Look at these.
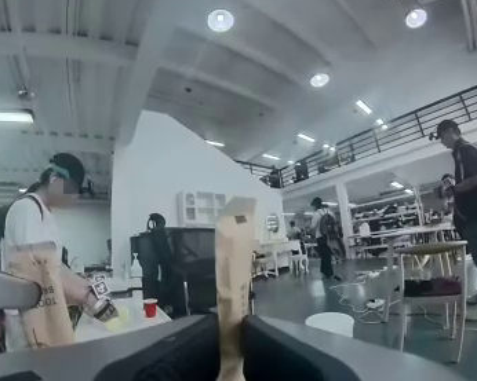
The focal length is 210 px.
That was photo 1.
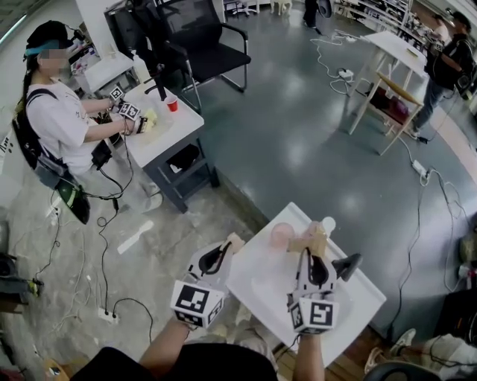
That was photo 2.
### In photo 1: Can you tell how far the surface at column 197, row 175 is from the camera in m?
4.17 m.

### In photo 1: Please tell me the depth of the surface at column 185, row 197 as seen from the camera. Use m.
3.82 m.

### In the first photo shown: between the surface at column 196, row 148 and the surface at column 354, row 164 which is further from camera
The surface at column 354, row 164.

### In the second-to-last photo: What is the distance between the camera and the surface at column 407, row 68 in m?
4.15 m.

